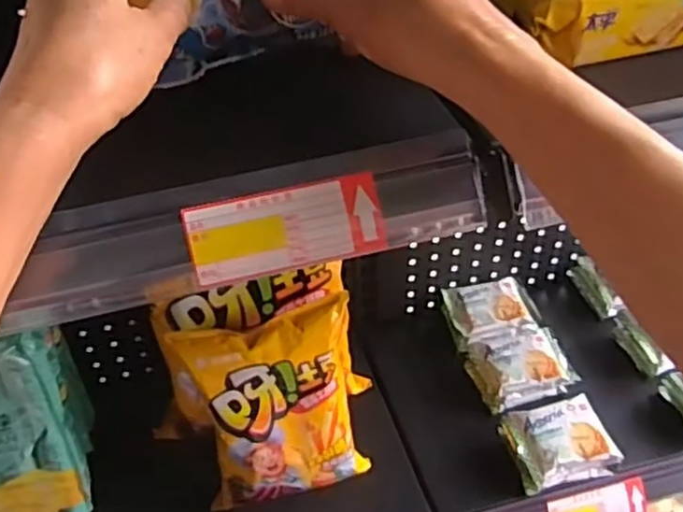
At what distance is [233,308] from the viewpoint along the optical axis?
59.7cm

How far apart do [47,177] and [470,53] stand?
0.607ft

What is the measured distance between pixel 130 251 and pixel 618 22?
0.291 metres

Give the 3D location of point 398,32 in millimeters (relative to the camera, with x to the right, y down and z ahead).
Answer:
(26, -102, 318)

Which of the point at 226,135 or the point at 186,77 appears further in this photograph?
the point at 226,135

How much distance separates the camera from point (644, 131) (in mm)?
273

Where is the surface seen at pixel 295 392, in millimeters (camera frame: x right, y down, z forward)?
(-38, 112, 565)

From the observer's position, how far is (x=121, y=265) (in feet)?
1.149

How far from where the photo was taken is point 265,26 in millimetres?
394

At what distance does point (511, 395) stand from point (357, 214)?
41.3 cm

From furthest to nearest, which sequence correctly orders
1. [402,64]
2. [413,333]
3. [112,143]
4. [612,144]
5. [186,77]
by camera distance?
[413,333] → [112,143] → [186,77] → [402,64] → [612,144]

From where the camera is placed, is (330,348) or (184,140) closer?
(184,140)

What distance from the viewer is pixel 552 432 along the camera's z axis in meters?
0.635

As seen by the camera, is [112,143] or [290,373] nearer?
[112,143]

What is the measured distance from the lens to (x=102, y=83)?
0.281 m

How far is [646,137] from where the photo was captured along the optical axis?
0.893 ft

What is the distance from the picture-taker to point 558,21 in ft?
1.260

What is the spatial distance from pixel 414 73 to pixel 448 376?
1.613ft

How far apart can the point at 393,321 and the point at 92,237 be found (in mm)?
508

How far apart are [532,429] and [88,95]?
508 mm

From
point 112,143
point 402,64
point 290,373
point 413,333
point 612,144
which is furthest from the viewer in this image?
point 413,333

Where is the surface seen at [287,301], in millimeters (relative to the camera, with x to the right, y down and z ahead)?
(-48, 40, 607)

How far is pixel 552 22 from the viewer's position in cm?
38.4
